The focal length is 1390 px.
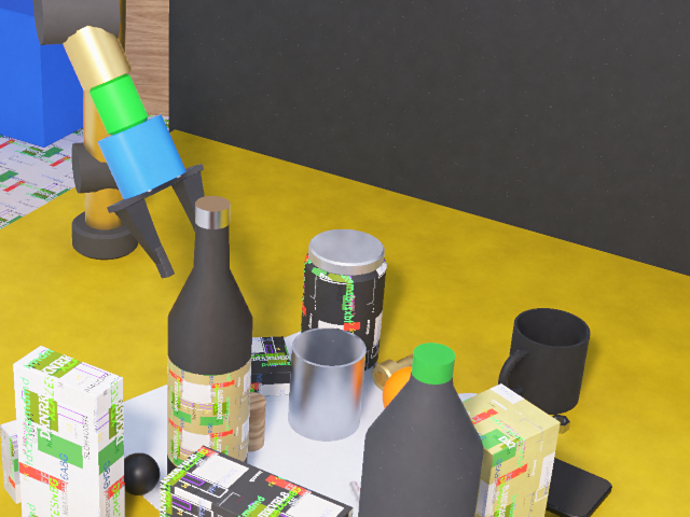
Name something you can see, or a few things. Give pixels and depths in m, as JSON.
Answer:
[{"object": "mug", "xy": [544, 364], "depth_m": 1.444}, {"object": "jar", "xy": [345, 287], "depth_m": 1.450}, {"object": "bottle", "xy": [209, 348], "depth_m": 1.213}]

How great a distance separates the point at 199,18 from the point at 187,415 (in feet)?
2.834

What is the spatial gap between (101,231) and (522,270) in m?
0.527

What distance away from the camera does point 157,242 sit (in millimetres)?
1267

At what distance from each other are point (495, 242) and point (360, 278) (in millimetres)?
407

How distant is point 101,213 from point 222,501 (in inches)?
24.37

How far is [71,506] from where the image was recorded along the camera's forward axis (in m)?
1.219

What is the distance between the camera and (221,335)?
1211 millimetres

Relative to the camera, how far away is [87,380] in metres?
1.165

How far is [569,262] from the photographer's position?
1779mm

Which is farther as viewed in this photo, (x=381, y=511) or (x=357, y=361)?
(x=357, y=361)

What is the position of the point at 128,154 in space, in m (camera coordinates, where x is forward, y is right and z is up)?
(1.243, -0.194, 0.093)

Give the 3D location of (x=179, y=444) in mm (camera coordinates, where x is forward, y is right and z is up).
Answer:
(1272, -152, -171)

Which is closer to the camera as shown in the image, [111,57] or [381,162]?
[111,57]

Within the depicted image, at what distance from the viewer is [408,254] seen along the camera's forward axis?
176.9 centimetres

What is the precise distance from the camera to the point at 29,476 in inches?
48.45

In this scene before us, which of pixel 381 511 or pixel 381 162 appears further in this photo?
pixel 381 162

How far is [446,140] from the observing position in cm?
185.5
